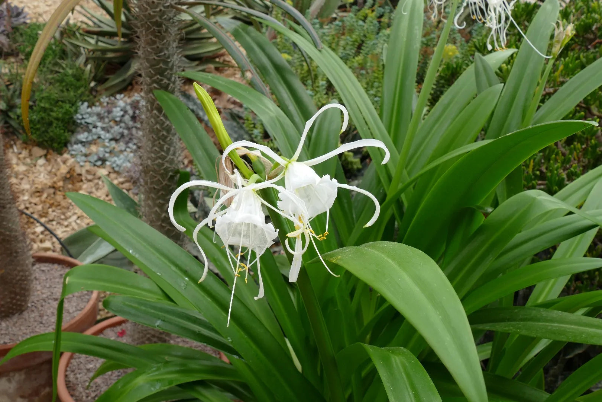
The curved white petal at 349,147 closer than the green shrub at 51,89? Yes or no?
=> yes
Along the camera's depth axis, how much farther is the succulent cluster at 107,132 than the glossy green leaf at 479,180 in meters?
=> Depth difference is 0.850 metres.
From where the camera sits, does the point at 592,138 lie nearer than the black irrigation hose at 49,231? Yes or no?
=> yes
What's the distance from my viewpoint to the point at 53,184 in meters?
=> It's 1.438 metres away.
Determine whether the point at 494,171 is located at a distance greater than 2 metres from the camera. Yes or no?
=> no
Please report the distance between the lens and the point at 537,132. In meters, please.
=> Its depth is about 0.591 metres.
